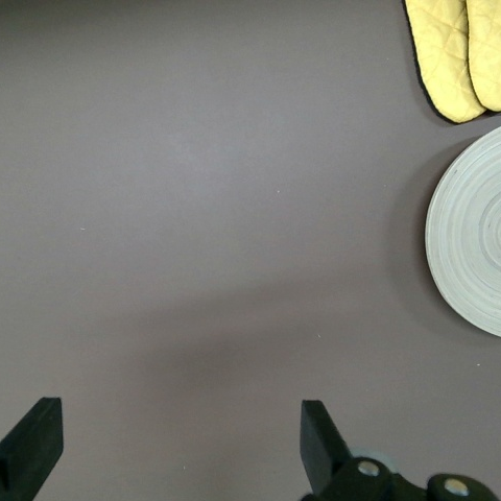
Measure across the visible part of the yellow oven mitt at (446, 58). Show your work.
Physical size ≈ 6.4 cm
Edges: (418, 64), (467, 54)
Size in pixels = √((467 - 418)² + (64 - 54)²) = 50 px
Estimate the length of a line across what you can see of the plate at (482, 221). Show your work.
Physical size ≈ 25.9 cm
Edges: (482, 137), (482, 329)
Size in pixels = 329 - 137 = 192 px
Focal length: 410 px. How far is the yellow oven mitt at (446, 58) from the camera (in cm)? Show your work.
Depth = focal length × physical size / size in pixels = 410 × 6.4 / 50 = 52.5 cm
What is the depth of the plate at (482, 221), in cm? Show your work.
Depth = focal length × physical size / size in pixels = 410 × 25.9 / 192 = 55.3 cm
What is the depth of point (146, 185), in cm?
56.3
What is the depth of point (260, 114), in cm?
54.9
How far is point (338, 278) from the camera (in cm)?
57.1
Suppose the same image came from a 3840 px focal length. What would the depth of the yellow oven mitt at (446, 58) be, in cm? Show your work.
Depth = focal length × physical size / size in pixels = 3840 × 6.4 / 50 = 491.5 cm
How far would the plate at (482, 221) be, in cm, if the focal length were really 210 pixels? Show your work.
Depth = focal length × physical size / size in pixels = 210 × 25.9 / 192 = 28.3 cm
